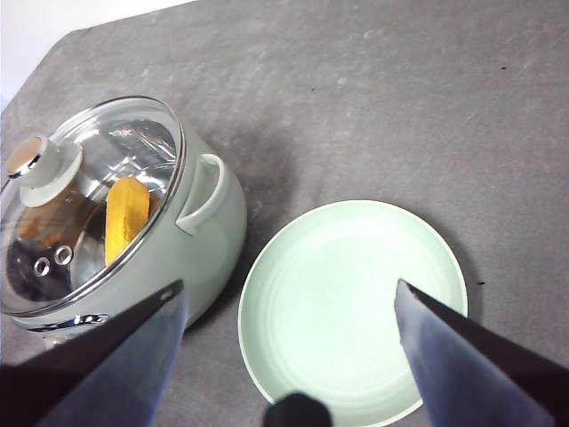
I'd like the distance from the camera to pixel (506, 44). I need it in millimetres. 441 mm.
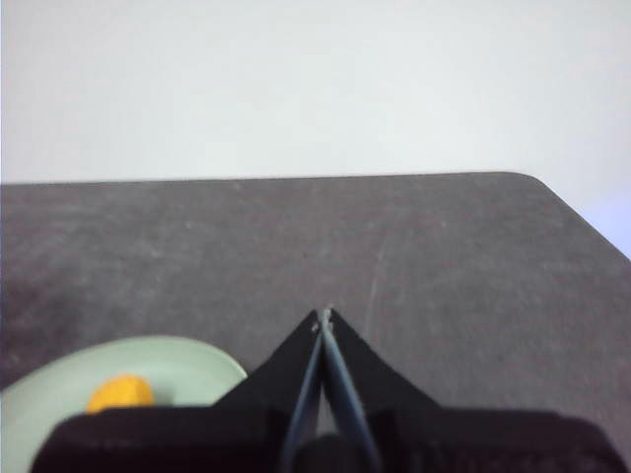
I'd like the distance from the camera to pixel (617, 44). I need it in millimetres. 676 mm.
